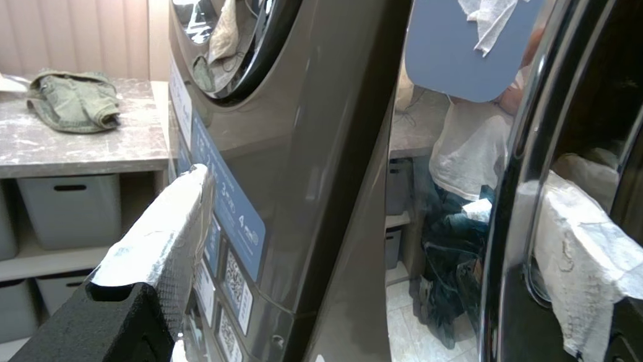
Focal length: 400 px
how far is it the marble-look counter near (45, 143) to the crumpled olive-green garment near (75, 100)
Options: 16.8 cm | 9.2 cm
16.8 cm
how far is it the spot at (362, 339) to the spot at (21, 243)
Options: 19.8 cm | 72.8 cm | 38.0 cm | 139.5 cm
139.5 cm
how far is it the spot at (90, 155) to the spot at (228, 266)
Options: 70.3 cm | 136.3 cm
70.3 cm
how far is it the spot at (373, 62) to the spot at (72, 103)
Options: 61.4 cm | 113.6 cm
113.6 cm
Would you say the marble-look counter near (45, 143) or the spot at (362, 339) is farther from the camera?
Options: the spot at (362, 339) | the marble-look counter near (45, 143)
the marble-look counter near (45, 143)
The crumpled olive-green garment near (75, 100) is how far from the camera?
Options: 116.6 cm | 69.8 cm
116.6 cm
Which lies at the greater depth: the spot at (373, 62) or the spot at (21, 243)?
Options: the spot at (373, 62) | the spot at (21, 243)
the spot at (21, 243)
